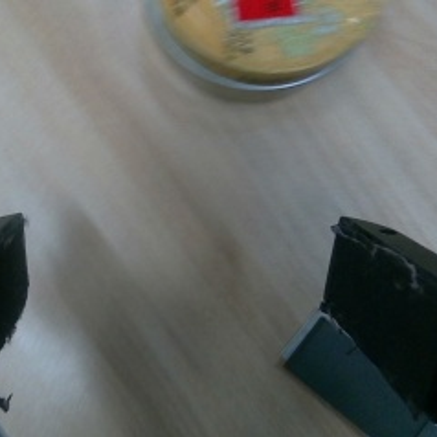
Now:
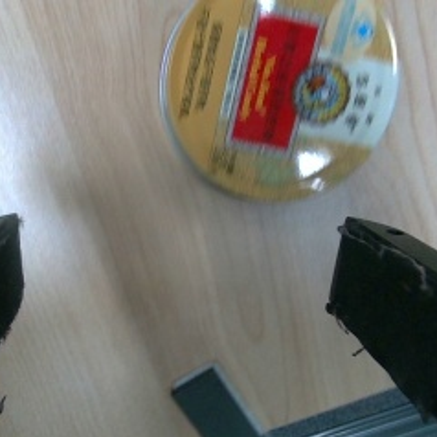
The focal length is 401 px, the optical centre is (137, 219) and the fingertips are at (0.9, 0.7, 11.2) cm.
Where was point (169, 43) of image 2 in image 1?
out of view
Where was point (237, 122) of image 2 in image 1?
[239, 4]
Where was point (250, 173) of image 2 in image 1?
[272, 47]
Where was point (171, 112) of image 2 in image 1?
[164, 14]
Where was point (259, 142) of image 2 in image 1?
[270, 17]
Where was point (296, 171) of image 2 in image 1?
[320, 31]
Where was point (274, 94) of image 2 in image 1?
out of view
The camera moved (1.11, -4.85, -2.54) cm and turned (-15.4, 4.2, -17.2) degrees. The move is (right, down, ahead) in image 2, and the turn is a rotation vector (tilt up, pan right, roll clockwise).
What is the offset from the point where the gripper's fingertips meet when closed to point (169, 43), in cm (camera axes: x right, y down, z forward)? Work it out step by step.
Match in image 1: out of view, so can't triangulate
Depth by eye ~ 11.9 cm
Right of the camera = (x - centre x) * depth / focal length = (169 - 137) * 11.9 / 401 = 0.9 cm
Down from the camera = (y - centre y) * depth / focal length = (43 - 219) * 11.9 / 401 = -5.2 cm
Offset = (right, down, depth) - fingertips = (0.9, -5.2, 11.9) - (0.9, 0.7, 11.2) = (0.0, -5.9, 0.7) cm
Is that point where the fingertips would close? no
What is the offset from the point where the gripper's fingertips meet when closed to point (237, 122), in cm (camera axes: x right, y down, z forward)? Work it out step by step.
Match in image 1: (239, 4)
Lens distortion: small
Without the rotation = (239, 4) rotated by (15.4, -4.2, 17.2) degrees = (312, -106)
Disparity in y = -106 - 122 = -228 px
Pixels from centre = -106 - 219 = -325 px
Depth = (focal length * move down - pixels from centre * move ahead) / disparity = (401 * (-4.85) - (-325) * (-2.54)) / (-228) = (-1944.85 - 825.5) / (-228) = -2770.35 / (-228) = 12.2 cm
Right of the camera = (x - centre x) * depth / focal length = (237 - 137) * 12.2 / 401 = 3.0 cm
Down from the camera = (y - centre y) * depth / focal length = (122 - 219) * 12.2 / 401 = -3.0 cm
Offset = (right, down, depth) - fingertips = (3.0, -3.0, 12.2) - (0.9, 0.7, 11.2) = (2.1, -3.7, 1.0) cm
Is that point where the fingertips would close? no
